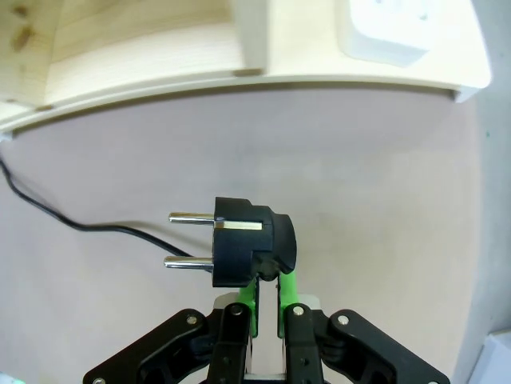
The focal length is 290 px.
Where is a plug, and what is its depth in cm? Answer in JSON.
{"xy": [254, 240], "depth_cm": 11.3}
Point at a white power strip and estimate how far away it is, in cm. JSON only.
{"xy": [382, 31], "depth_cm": 16.0}
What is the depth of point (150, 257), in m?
0.277
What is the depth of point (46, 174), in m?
0.277
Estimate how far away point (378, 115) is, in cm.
25.5
